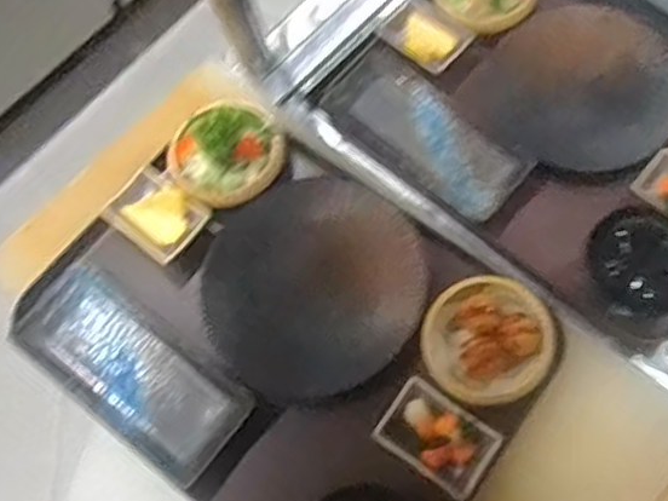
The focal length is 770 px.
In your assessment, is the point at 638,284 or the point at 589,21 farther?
the point at 589,21

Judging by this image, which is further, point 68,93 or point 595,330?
point 68,93

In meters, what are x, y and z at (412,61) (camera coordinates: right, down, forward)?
(0.081, -0.198, 0.784)

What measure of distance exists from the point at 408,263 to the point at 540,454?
0.22m

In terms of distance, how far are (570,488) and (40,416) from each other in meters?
1.22

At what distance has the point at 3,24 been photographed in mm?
1576

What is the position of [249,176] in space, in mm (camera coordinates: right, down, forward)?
(-75, -70, 721)

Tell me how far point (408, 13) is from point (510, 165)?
0.20m

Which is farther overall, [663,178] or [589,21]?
[589,21]

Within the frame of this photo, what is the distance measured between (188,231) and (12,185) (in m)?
1.20

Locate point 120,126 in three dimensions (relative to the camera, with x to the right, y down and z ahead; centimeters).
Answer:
(-48.9, -29.2, 184.8)

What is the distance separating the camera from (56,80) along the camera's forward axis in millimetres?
1692

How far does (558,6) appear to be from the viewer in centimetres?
78.0

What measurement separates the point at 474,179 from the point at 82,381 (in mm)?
395

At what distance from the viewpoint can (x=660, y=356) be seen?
68.1cm

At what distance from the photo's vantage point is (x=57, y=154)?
180.1 cm

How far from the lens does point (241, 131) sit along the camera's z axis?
2.373ft

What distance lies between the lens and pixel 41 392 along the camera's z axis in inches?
64.82

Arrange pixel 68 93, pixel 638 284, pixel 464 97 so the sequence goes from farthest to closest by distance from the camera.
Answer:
pixel 68 93, pixel 464 97, pixel 638 284

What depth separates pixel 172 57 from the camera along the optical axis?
6.041 ft

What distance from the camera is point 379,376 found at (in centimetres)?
67.3

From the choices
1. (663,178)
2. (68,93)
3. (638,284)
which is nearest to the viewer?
(638,284)

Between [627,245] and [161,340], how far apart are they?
41.4cm
